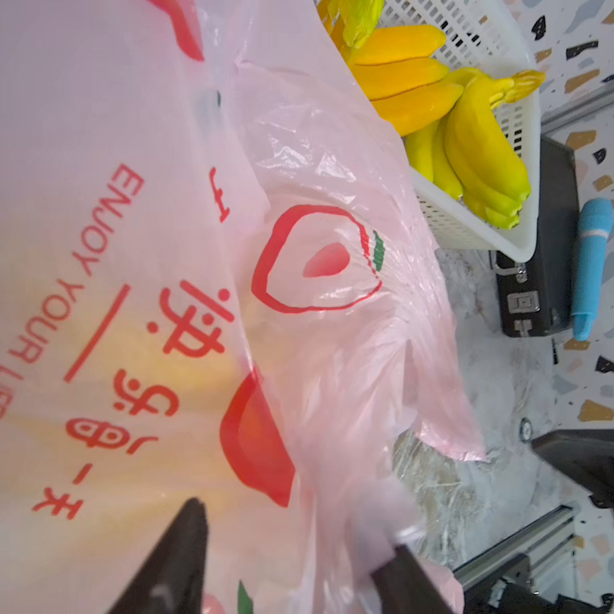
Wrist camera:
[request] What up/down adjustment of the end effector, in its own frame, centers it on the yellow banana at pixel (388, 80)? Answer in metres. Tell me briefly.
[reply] Shift 0.13 m up.
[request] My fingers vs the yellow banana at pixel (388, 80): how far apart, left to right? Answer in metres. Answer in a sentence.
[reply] Taken left-right from the claw, the yellow banana at pixel (388, 80) is located 0.11 m right.
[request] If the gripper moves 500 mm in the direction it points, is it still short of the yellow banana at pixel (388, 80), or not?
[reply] No
